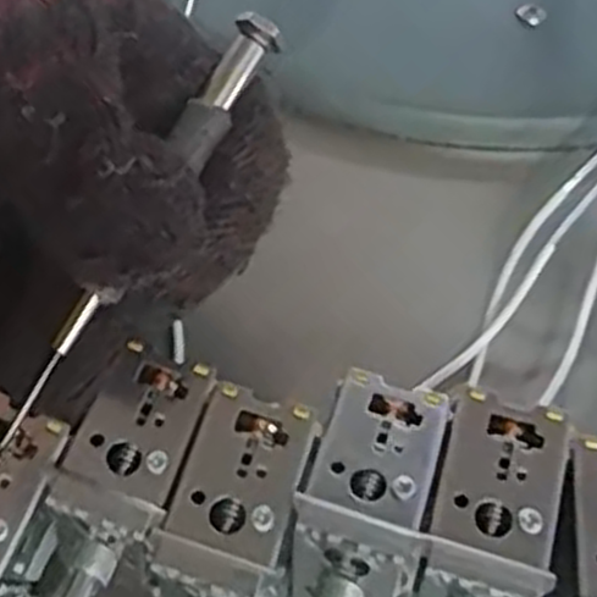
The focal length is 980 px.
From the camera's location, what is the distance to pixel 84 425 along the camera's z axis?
0.195 meters

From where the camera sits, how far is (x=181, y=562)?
180 mm

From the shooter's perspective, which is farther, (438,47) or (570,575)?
(438,47)

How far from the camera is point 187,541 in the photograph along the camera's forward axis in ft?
0.598

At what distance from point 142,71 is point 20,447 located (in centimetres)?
7.9

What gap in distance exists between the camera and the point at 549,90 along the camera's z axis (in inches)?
12.01

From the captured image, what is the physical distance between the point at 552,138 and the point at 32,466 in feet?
0.624

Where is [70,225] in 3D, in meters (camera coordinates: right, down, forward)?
(-0.043, -0.014, 0.179)

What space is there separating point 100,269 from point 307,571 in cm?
7.1

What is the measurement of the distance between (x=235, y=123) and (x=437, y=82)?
131 mm

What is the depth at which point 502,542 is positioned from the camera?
0.618 feet

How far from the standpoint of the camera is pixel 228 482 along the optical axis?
18.9 centimetres

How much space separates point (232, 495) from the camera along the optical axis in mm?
188

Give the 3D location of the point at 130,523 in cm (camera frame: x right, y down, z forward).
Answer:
(-3.1, 4.1, 18.4)

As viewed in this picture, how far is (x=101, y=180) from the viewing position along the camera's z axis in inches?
6.83

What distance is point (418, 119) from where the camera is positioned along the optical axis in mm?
305

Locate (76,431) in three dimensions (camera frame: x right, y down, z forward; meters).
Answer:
(-0.044, 0.026, 0.195)

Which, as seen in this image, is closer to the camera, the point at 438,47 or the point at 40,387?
the point at 40,387

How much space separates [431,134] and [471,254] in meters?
0.039

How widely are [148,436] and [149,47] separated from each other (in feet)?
0.260

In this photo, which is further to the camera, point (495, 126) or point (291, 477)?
point (495, 126)
